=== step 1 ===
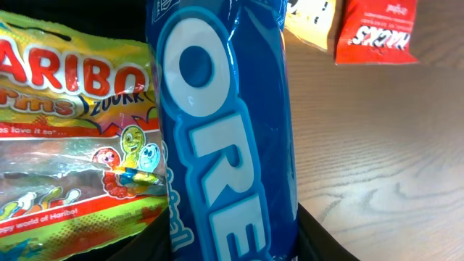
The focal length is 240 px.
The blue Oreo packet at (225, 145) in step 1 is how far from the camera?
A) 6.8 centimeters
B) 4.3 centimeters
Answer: A
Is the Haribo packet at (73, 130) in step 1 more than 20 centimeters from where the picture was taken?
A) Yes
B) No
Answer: B
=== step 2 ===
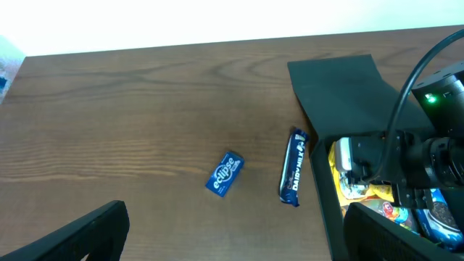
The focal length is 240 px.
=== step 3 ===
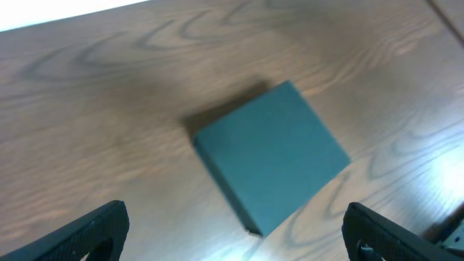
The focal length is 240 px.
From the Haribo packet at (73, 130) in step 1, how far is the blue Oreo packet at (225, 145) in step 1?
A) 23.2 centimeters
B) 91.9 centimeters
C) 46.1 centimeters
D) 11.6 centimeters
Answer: D
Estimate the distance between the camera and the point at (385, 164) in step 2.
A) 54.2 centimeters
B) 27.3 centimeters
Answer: B
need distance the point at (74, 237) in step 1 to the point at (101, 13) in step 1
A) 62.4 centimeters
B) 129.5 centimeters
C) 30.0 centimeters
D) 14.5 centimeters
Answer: D
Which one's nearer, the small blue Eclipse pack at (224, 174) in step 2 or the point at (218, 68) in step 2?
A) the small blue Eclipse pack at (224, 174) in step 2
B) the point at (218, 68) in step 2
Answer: A
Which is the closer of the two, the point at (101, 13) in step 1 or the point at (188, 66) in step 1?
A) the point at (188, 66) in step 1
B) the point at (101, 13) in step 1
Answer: A
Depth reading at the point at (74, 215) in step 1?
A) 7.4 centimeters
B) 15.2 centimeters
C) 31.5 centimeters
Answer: B
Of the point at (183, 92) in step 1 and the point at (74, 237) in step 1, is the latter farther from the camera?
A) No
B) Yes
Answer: B
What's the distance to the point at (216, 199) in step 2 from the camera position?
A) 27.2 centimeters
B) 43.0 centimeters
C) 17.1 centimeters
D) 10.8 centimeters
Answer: B
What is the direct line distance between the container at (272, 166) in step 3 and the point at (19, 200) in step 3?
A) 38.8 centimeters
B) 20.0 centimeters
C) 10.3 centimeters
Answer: A
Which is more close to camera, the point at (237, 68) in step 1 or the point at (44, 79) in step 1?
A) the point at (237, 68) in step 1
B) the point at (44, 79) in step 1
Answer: A
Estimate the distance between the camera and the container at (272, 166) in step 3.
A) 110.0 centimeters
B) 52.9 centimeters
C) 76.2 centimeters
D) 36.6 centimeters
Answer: D
